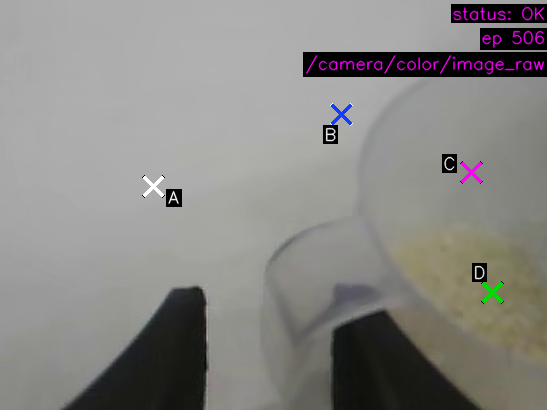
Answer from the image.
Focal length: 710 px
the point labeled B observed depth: 25 centimetres.
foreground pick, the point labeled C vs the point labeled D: The point labeled D.
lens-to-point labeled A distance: 22 centimetres.
